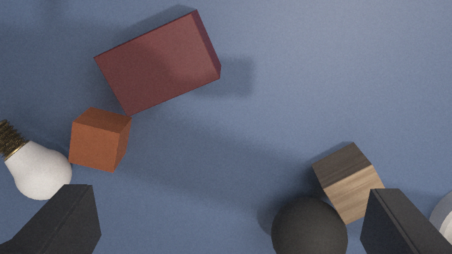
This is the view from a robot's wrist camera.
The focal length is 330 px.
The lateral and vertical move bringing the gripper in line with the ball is 6.3cm right and 10.4cm down.
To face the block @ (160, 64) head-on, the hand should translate 4.8cm left and 2.7cm up.
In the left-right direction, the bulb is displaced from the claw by 16.0cm left.
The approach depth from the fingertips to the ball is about 11.3cm.
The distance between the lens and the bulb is 26.8cm.
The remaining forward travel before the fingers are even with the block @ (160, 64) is 12.4cm.
